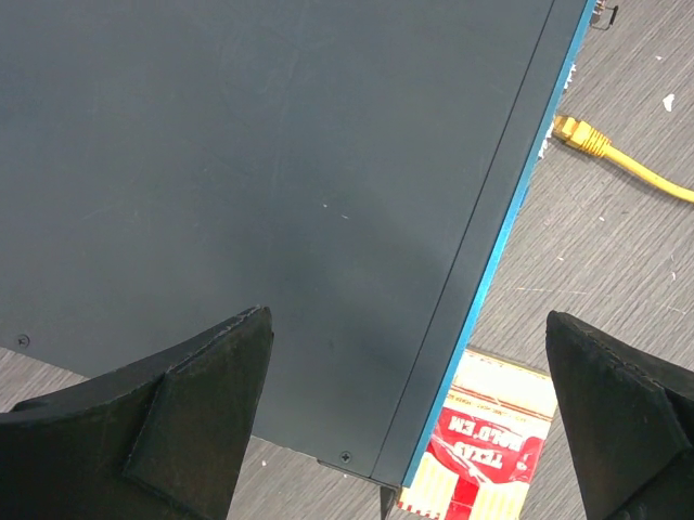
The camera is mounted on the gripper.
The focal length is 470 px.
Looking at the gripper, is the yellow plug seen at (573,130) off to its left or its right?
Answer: Right for the yellow plug seen at (573,130).
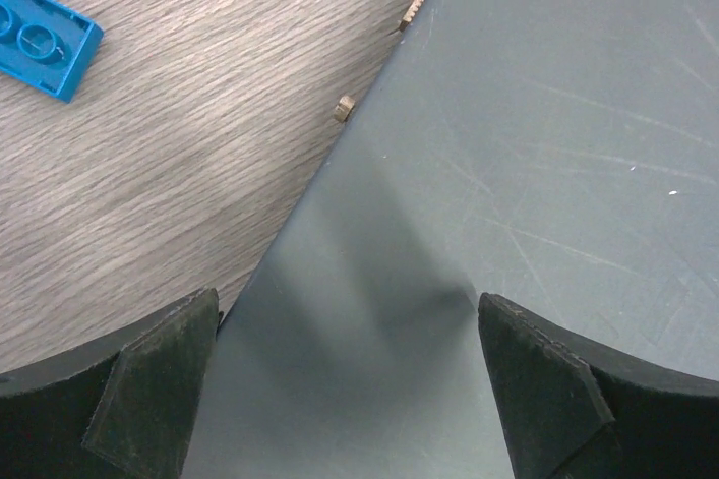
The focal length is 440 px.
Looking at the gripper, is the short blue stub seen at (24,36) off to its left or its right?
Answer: Left for the short blue stub seen at (24,36).
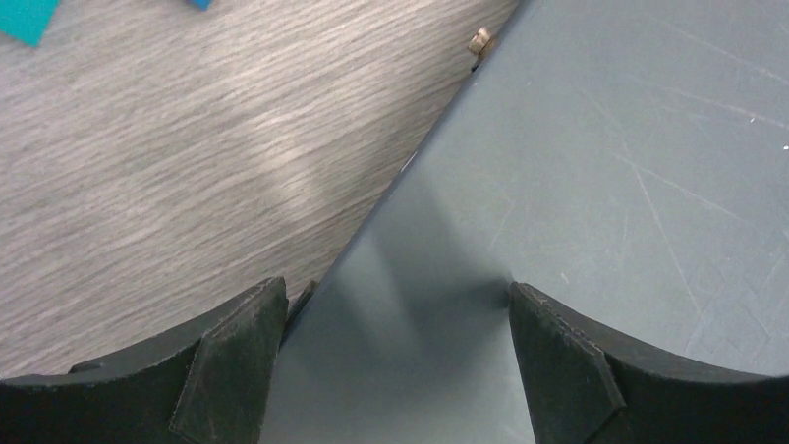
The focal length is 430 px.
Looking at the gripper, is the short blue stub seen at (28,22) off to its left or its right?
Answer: Left for the short blue stub seen at (28,22).
